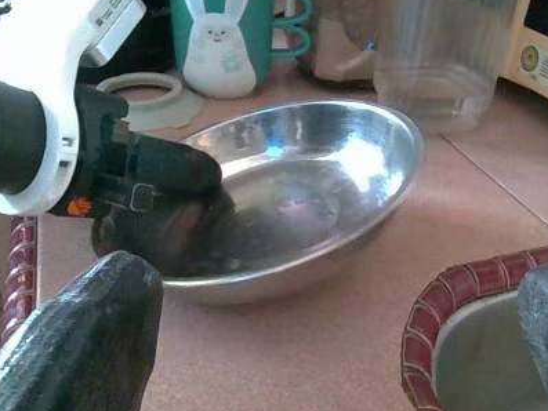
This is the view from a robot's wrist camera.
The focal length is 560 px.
[request] Estimate depth: the surface at x=135, y=288.
[reply] 8.8cm.
[request] Estimate depth: the surface at x=8, y=97.
[reply] 22.7cm.
[request] Estimate depth: the surface at x=91, y=357.
[reply] 6.9cm.
[request] Estimate depth: the surface at x=326, y=324.
[reply] 25.6cm.
[request] Estimate depth: the surface at x=439, y=374.
[reply] 27.4cm.
[request] Estimate depth: the surface at x=236, y=105.
[reply] 45.3cm.
[request] Camera distance of the surface at x=254, y=192?
[reply] 32.0cm.
[request] how far between the surface at x=236, y=105 and the surface at x=326, y=324
[reply] 24.6cm.
